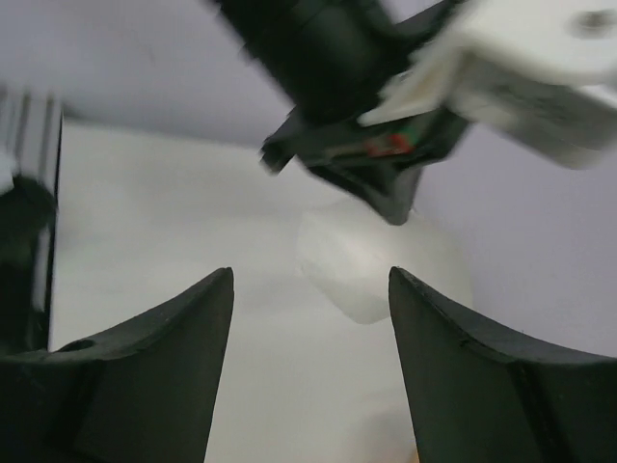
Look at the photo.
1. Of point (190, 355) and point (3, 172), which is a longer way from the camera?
Point (3, 172)
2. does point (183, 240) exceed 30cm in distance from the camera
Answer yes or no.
Yes
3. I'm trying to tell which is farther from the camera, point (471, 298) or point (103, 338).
Point (471, 298)
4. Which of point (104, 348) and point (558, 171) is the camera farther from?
Point (558, 171)
